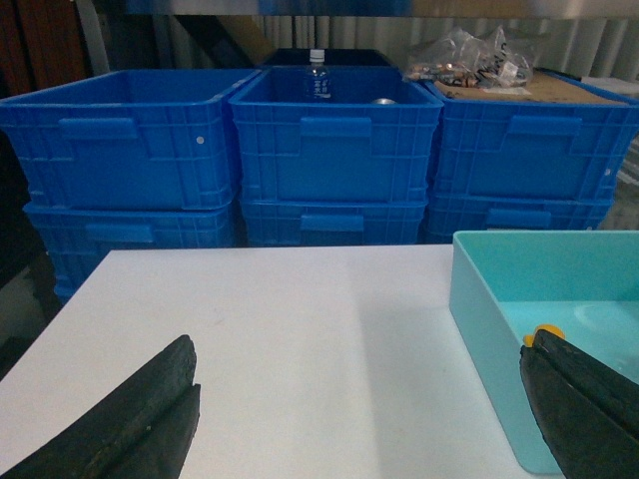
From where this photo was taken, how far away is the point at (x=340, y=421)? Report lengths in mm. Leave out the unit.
364

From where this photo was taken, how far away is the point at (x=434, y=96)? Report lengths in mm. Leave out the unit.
650

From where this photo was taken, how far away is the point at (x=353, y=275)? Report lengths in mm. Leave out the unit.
567

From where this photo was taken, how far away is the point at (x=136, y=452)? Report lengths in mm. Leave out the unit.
75

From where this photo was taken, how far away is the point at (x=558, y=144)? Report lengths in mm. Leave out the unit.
644

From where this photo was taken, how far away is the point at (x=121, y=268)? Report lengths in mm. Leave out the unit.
580

